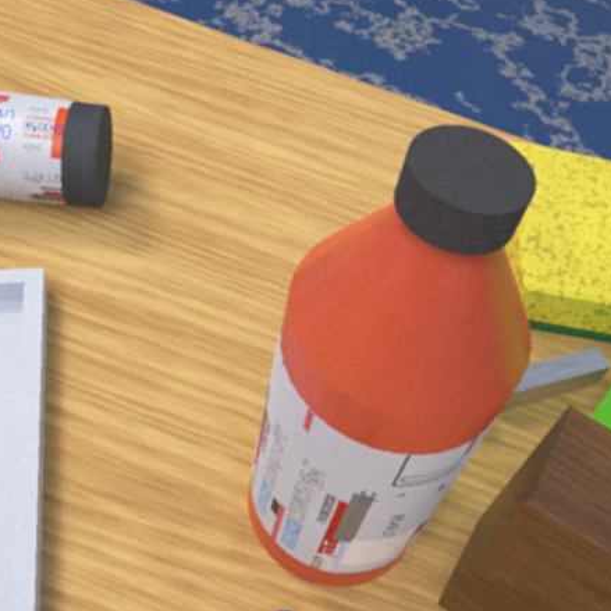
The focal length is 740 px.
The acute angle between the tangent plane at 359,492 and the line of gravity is 0°.
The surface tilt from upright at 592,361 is 90°.
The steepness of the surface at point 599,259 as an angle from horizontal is 0°.
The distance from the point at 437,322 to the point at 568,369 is 186 millimeters.
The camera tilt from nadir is 39°.
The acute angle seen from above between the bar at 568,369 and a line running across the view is 20°.
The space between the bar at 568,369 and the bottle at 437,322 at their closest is 50 millimeters.
